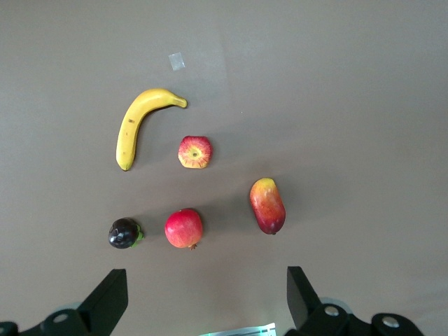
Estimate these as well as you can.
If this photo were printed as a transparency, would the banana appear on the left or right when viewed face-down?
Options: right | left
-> right
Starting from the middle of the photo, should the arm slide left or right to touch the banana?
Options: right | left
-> left
